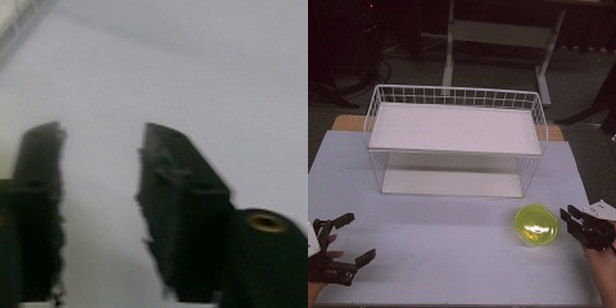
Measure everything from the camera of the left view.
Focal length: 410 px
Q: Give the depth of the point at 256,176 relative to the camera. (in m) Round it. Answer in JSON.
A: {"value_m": 0.21}
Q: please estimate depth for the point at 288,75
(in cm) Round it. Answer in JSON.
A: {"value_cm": 27}
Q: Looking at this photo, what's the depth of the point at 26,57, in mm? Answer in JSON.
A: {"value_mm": 220}
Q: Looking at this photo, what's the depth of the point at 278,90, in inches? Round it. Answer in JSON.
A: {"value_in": 10}
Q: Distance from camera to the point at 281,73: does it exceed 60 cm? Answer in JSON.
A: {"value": false}
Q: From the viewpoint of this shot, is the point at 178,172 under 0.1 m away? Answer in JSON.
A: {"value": true}
